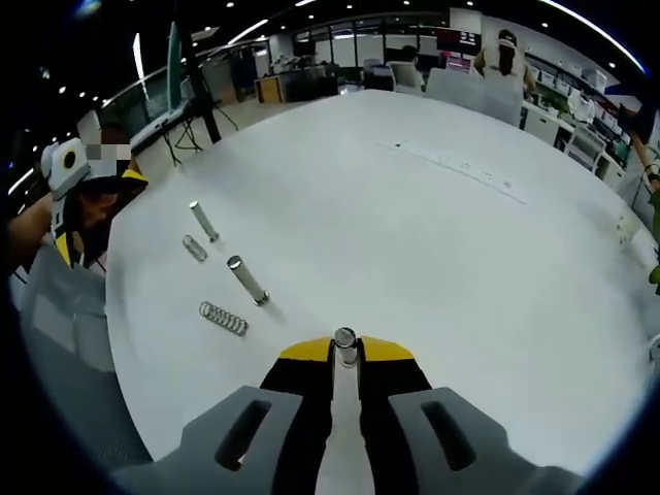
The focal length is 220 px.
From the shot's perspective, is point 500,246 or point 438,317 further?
point 500,246

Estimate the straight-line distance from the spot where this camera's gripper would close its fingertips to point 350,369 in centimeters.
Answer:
3.8

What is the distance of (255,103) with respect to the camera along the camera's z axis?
175.87 inches

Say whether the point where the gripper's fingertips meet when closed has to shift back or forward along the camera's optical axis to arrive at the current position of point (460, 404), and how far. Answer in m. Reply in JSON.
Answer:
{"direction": "back", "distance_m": 0.081}

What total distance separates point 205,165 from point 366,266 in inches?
18.46

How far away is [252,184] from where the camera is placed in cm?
33.5

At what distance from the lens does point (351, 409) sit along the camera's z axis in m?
0.122

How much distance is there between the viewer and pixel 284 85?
3.889 metres

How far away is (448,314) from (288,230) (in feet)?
0.627

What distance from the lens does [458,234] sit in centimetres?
22.4

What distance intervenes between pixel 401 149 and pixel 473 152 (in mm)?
172

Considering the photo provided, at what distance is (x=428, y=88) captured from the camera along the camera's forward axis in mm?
789

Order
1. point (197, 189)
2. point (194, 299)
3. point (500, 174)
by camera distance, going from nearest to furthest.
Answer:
point (194, 299)
point (500, 174)
point (197, 189)

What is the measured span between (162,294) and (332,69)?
5812 millimetres

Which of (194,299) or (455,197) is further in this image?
(455,197)

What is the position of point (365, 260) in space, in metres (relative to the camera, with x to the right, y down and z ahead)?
(0.026, 0.017, 0.213)

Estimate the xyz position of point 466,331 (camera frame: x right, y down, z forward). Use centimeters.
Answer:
(10.8, 7.5, 15.1)

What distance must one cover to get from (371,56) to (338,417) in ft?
20.070

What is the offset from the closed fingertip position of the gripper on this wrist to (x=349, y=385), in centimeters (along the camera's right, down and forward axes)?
(0.3, 4.2, 1.0)

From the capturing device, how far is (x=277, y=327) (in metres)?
0.171

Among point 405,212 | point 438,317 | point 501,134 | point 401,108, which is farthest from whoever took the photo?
point 401,108

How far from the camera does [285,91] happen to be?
4.017 meters

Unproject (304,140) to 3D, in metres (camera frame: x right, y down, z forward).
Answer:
(-0.075, -0.226, 0.444)

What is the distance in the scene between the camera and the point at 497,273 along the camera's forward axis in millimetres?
183

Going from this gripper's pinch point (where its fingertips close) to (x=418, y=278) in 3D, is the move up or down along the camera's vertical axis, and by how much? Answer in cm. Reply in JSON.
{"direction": "up", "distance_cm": 2.8}

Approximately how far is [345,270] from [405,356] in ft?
0.412
